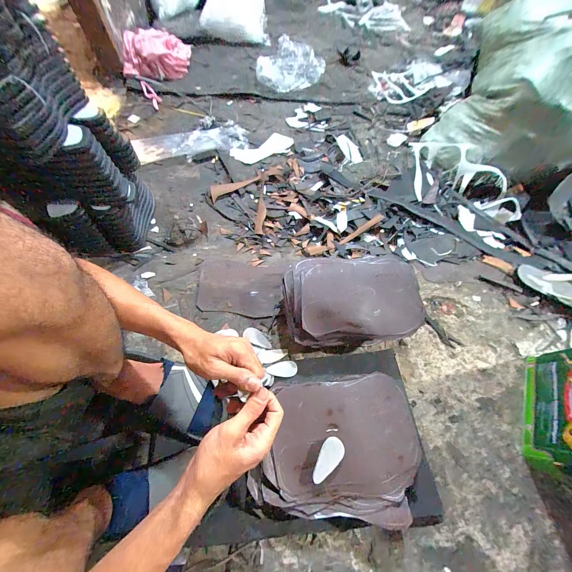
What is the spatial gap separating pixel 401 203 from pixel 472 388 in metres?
0.55

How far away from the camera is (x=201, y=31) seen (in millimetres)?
1361

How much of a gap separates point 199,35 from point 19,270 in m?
1.90

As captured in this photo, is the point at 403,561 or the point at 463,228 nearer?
the point at 403,561

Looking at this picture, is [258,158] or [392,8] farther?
[392,8]

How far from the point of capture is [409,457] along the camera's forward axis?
43.4 cm

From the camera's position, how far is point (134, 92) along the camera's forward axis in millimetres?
1132

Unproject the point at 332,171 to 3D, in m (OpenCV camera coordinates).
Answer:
(0.164, -0.400, 0.862)

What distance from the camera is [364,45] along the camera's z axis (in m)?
1.29

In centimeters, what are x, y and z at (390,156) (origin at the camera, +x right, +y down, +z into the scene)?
(36.9, -46.0, 87.2)

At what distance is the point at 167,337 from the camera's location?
1.114ft

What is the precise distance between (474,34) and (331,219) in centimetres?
147.5

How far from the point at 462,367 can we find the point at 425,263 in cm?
27.9

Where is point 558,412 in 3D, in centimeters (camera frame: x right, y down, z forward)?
(50.5, 23.6, 45.7)

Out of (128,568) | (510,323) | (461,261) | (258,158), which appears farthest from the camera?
(258,158)

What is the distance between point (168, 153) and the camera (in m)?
0.90

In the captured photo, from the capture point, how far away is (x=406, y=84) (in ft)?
3.62

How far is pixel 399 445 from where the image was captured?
44.1 cm

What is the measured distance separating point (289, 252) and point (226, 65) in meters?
1.18

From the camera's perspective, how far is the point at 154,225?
0.78 meters

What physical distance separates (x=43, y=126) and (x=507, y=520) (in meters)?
1.09

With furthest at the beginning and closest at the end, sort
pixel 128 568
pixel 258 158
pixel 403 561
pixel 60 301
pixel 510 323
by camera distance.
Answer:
1. pixel 258 158
2. pixel 510 323
3. pixel 403 561
4. pixel 128 568
5. pixel 60 301

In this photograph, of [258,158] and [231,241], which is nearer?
[231,241]
